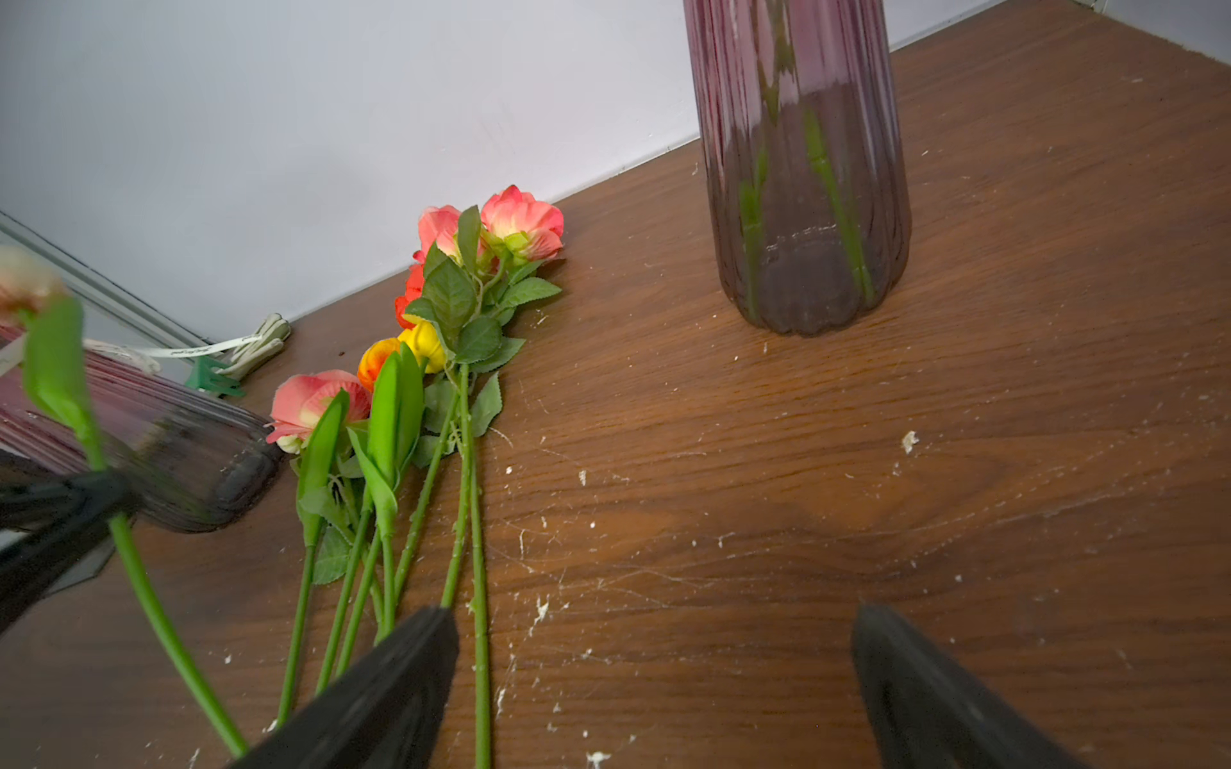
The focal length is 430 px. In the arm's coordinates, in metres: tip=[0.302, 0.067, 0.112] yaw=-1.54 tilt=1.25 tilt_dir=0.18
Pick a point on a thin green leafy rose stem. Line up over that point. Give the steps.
Thin green leafy rose stem: pixel (309, 548)
Spot straight below the gripper: (741, 708)
Gap right in the image ≈ -0.287 m
Gap up in the image ≈ 0.101 m
Image right, in the arm's axes = (cos(yaw), sin(yaw)) = (cos(-1.54), sin(-1.54)) = (0.031, -1.000)
Image up, in the arm's axes = (-sin(yaw), cos(yaw)) = (1.000, 0.031)
Move = gap right · image right + gap up · image up = -0.287 · (0.031, -1.000) + 0.101 · (1.000, 0.031) = (0.092, 0.290) m
Goal = tip + move = (0.302, 0.067) + (0.092, 0.290) = (0.394, 0.357) m
Length of the move = √(0.092² + 0.290²) = 0.304 m
Already lined up (within 0.02 m)? 0.304 ≥ 0.02, so no
